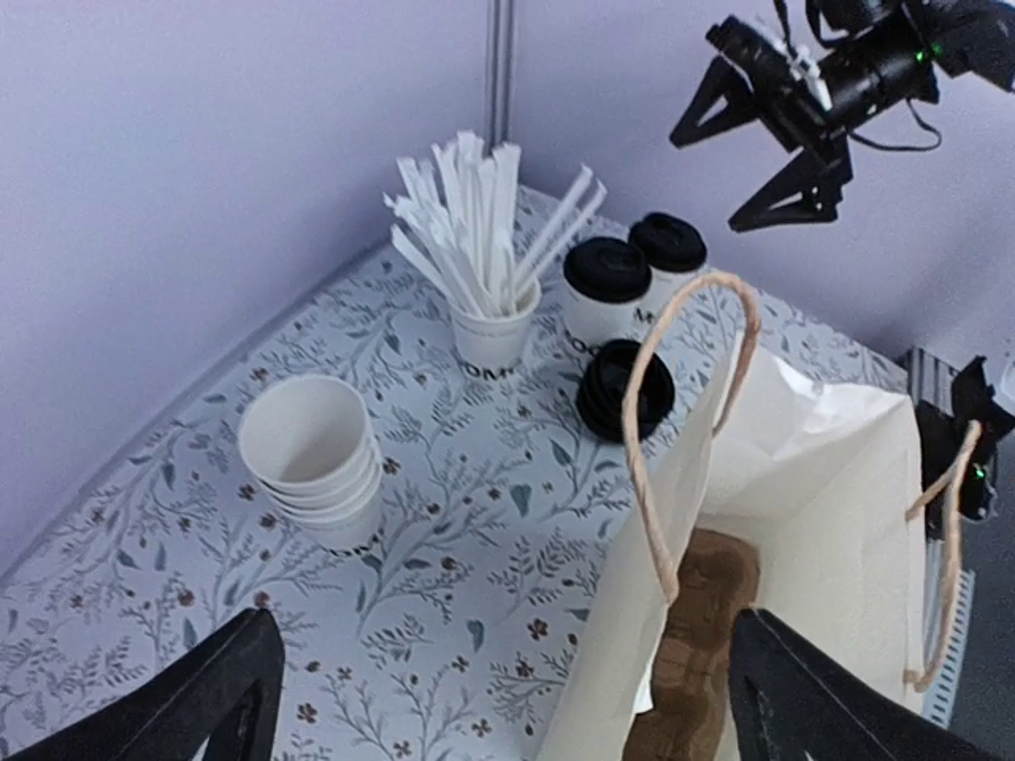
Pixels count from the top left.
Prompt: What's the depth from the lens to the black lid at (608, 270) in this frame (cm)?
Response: 50.0 centimetres

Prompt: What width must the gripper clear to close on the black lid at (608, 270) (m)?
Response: 0.084 metres

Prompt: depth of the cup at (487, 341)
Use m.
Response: 0.494 metres

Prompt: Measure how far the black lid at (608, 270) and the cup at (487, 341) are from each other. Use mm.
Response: 133 millimetres

